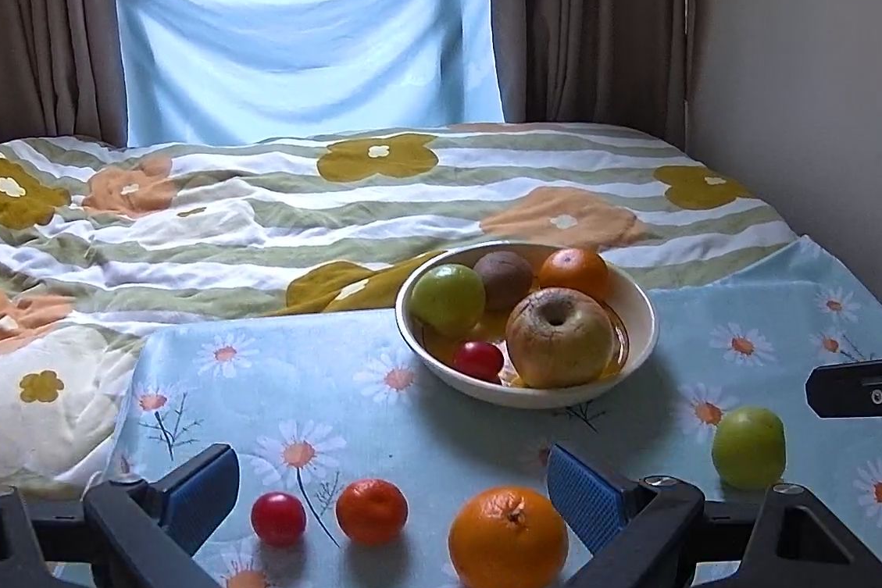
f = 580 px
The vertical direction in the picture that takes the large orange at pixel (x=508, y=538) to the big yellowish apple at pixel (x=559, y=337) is up.
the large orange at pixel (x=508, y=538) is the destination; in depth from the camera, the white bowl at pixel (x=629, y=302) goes closer
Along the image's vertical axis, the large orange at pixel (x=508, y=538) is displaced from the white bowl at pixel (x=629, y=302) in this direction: down.
